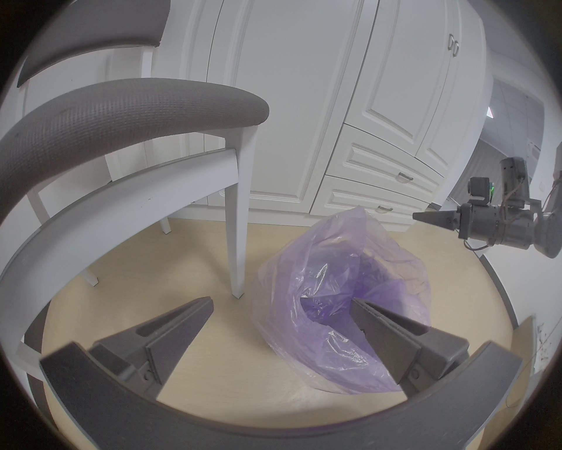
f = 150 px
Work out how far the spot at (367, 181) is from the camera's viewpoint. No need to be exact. 55 cm
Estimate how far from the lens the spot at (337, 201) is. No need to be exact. 60 cm
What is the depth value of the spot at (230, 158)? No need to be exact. 15 cm
